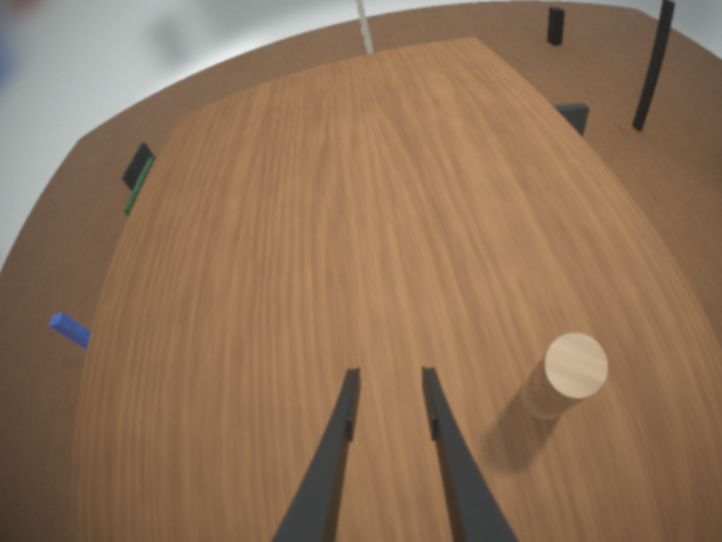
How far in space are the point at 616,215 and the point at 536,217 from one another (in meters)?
0.077

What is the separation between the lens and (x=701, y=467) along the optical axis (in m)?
0.119

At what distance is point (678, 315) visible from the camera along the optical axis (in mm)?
180

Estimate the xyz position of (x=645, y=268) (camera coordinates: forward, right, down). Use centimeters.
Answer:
(20.8, 22.3, -0.1)

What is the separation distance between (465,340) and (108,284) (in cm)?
39.3

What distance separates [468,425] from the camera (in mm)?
188

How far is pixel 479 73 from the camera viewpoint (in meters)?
0.413

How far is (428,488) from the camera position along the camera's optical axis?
0.172m

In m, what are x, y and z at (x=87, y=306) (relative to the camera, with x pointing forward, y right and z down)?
(1.672, -1.690, 0.222)

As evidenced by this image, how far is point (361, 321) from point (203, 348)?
0.440 ft

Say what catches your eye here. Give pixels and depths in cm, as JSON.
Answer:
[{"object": "cylinder", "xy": [564, 376], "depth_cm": 13.4}]

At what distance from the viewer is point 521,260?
9.47 inches

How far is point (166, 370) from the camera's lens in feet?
0.843

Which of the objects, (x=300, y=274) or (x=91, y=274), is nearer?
(x=300, y=274)

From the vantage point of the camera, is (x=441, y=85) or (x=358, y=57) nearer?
(x=441, y=85)

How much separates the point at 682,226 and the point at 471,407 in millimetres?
1680

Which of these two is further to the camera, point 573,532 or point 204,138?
point 204,138

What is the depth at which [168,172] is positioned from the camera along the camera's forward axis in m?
0.443
